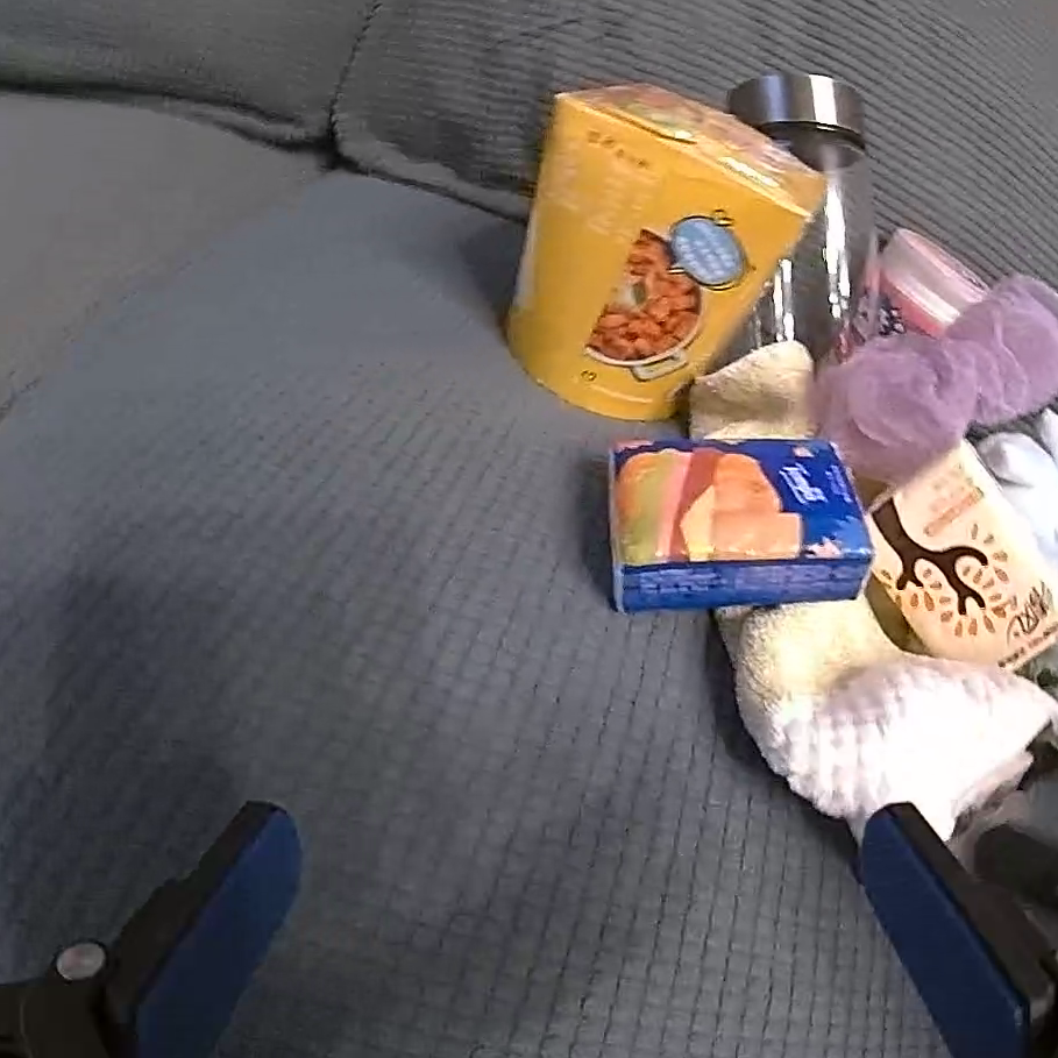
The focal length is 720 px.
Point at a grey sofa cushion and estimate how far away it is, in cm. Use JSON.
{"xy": [354, 666], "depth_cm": 16.6}
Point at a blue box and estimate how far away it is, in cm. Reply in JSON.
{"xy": [726, 526], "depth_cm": 19.1}
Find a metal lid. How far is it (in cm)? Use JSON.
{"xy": [800, 105], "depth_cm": 24.8}
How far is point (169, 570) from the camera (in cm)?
16.1
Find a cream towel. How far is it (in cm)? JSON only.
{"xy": [878, 712], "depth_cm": 17.2}
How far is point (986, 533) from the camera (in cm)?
20.0
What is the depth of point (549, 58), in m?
0.28
